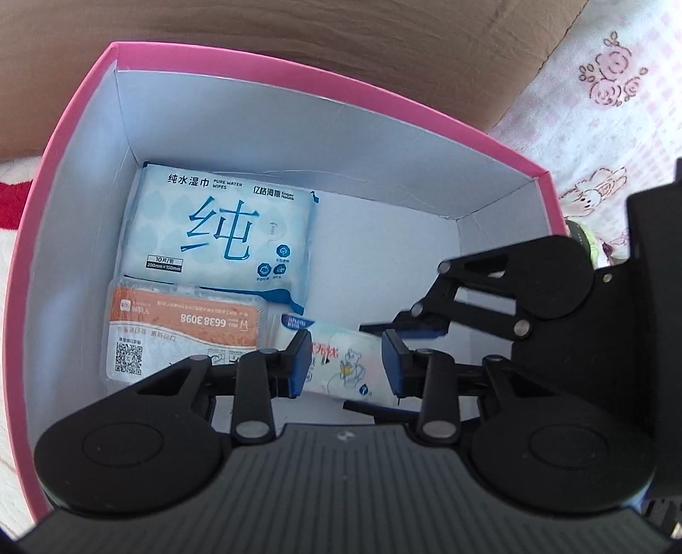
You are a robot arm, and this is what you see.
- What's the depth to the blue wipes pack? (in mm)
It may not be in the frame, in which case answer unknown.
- 176 millimeters.
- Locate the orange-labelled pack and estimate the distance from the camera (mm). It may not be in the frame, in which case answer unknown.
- (180,327), 143 millimeters
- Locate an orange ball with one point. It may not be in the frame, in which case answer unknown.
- unknown
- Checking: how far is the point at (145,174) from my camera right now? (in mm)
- 168 millimeters.
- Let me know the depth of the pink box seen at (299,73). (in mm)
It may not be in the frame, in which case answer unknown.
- 125 millimeters.
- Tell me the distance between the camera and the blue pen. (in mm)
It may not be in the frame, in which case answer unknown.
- unknown
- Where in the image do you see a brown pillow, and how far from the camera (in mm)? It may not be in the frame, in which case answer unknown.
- unknown
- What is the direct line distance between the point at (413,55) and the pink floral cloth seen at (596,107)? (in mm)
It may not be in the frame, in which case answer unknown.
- 217 millimeters.
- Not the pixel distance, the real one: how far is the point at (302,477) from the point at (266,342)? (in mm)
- 130 millimeters.
